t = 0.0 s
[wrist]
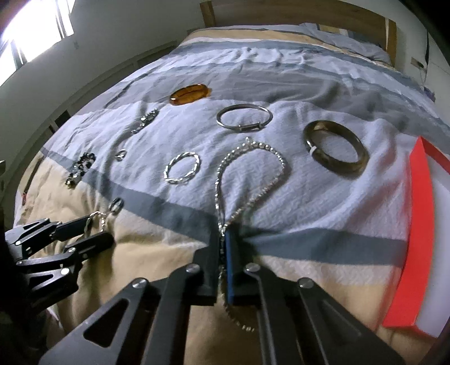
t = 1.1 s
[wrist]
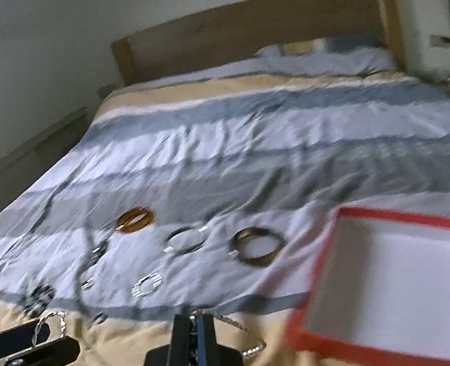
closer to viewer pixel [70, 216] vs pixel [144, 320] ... pixel [144, 320]
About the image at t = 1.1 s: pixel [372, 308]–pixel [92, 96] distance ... 229.9cm
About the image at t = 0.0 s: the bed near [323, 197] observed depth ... 11.8cm
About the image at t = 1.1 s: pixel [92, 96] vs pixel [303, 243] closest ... pixel [303, 243]
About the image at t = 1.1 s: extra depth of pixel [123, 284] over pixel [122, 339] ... 9.3cm
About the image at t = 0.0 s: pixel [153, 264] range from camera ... 10.9cm
